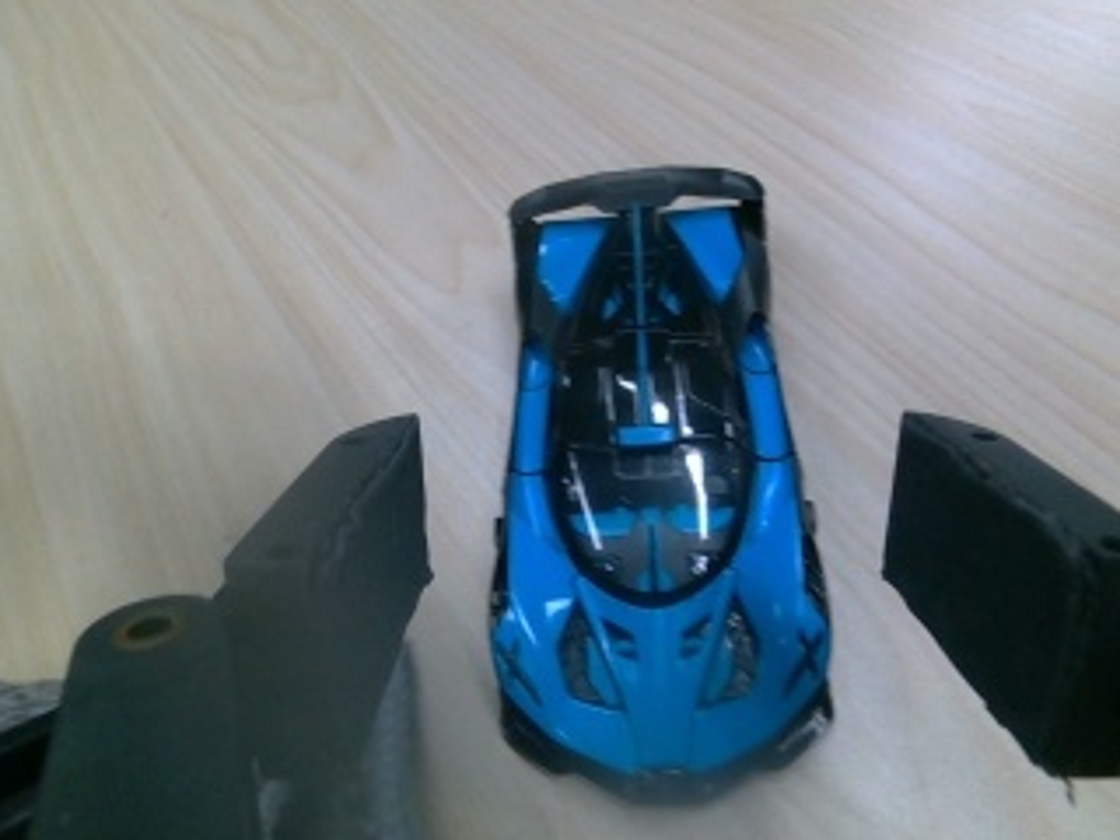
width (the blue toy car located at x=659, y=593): 6.3 centimeters
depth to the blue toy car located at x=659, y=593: 15.0 centimeters
